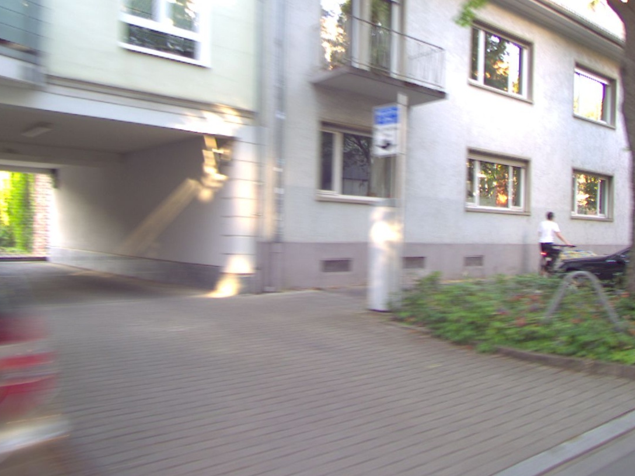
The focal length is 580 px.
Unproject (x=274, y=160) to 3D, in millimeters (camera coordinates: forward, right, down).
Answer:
(10584, -801, -1365)

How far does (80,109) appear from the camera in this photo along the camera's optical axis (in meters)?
8.27

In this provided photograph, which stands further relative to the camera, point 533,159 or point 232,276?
point 533,159

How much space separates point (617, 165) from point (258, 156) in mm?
15104

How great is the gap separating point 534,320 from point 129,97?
21.2 feet

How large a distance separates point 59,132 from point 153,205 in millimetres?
2456

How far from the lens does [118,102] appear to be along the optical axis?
28.3 ft

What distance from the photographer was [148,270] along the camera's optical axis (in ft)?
42.2

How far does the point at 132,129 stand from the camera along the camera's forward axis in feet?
35.1

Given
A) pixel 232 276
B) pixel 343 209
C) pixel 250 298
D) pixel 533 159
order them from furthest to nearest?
1. pixel 533 159
2. pixel 343 209
3. pixel 232 276
4. pixel 250 298

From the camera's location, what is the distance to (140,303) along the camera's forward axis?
8.55 m

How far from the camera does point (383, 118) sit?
356 inches

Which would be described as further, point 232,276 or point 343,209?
point 343,209

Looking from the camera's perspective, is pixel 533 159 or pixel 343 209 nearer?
pixel 343 209

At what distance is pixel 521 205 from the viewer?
54.3ft

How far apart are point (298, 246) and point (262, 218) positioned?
0.94 meters

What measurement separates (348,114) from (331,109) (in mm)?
436

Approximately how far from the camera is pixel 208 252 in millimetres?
10952

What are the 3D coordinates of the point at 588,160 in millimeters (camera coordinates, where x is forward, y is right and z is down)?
(18727, 8622, -2372)

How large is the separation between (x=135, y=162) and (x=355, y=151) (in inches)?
225

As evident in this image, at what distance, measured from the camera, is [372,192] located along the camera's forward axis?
1268 cm

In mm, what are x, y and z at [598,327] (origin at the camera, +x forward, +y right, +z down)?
(6400, 3054, 933)

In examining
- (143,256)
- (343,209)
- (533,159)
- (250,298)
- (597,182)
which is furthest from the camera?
(597,182)
